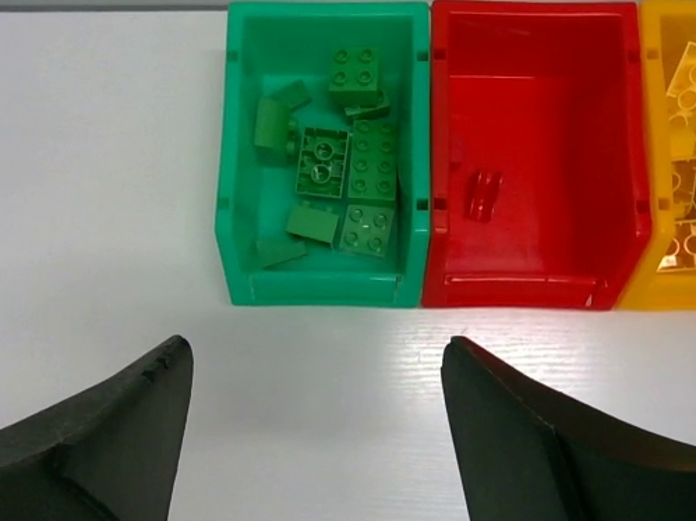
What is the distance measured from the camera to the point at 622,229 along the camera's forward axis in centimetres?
32.0

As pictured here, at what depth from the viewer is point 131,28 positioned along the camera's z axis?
1.338ft

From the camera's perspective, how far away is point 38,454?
0.227ft

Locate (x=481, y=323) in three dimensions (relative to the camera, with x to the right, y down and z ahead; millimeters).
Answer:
(91, 43, 377)

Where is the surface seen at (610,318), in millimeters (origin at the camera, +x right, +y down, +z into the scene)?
(177, 39, 378)

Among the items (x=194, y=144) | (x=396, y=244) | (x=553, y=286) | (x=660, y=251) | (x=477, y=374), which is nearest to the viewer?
(x=477, y=374)

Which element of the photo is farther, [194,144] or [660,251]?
[194,144]

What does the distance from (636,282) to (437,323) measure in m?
0.12

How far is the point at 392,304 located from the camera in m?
0.35

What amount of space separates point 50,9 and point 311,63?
0.22 metres

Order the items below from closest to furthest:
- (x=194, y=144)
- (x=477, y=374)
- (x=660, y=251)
(x=477, y=374) < (x=660, y=251) < (x=194, y=144)

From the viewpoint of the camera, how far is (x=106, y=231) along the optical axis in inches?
15.19

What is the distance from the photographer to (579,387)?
37.1 cm

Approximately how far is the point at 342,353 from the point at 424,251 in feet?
0.33

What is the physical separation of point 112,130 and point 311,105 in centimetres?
14.9

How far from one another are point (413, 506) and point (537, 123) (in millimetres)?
276

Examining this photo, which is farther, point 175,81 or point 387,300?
point 175,81

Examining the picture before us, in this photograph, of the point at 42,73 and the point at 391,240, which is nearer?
the point at 391,240

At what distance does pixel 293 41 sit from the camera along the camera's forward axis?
1.146ft

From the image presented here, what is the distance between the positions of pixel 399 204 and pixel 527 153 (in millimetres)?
101

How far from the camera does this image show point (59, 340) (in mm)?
375

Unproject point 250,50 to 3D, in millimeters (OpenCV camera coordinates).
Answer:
(-62, -132, 343)

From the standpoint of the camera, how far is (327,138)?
383 mm
